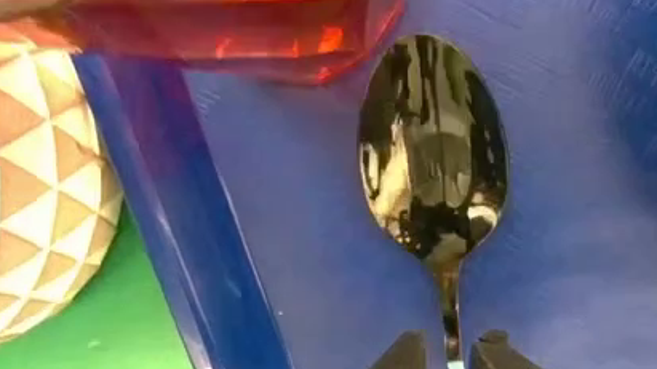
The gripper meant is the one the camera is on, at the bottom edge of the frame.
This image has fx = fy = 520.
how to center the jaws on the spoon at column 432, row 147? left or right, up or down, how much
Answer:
Just 1 millimeter left and 37 millimeters up.
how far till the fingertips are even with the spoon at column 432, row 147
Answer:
About 47 millimeters.
